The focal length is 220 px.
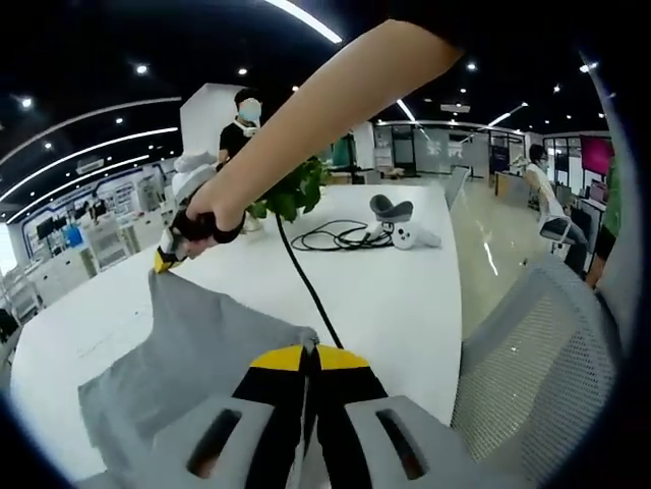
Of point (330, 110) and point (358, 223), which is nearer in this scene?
point (330, 110)

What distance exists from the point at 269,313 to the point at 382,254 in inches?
12.44

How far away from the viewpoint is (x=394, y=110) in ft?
16.61

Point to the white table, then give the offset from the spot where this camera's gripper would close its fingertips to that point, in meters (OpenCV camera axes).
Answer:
[397,295], offset (0.148, 0.037, 0.243)

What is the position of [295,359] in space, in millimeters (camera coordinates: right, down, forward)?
(-10, 52, 92)

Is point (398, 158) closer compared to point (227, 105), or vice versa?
point (227, 105)

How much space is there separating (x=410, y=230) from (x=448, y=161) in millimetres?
6160

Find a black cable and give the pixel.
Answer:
(310, 290)

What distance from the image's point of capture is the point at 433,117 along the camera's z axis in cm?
470.7

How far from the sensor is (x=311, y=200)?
640 millimetres

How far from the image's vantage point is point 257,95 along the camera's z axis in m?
1.39

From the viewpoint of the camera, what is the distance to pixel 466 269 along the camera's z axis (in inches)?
72.04

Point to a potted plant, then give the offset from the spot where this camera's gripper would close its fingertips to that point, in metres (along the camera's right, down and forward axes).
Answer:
(295,195), offset (-0.062, -0.204, 0.494)

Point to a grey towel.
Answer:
(193, 347)

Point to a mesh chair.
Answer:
(529, 367)

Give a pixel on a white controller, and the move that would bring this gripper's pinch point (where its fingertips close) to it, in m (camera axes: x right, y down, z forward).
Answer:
(407, 236), offset (0.239, -0.079, 0.408)

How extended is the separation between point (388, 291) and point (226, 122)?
3548 mm

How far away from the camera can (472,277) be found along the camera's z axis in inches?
66.44

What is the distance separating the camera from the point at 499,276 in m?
1.58

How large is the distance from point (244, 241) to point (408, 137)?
624.7 centimetres

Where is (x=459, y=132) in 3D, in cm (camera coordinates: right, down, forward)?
(406.8, -328.3, 453.4)

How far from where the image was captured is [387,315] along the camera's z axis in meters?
0.33

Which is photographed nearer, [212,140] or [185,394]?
[185,394]
